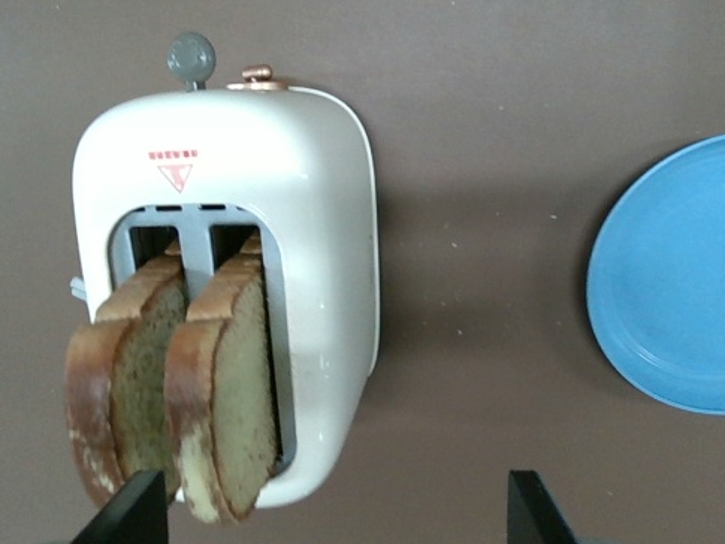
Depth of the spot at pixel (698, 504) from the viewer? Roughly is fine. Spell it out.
Forty-five centimetres
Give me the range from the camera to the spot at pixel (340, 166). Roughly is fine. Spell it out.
Thirty-one centimetres
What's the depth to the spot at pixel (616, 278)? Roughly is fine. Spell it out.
Forty centimetres
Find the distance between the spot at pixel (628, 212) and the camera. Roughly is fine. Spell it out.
Thirty-eight centimetres
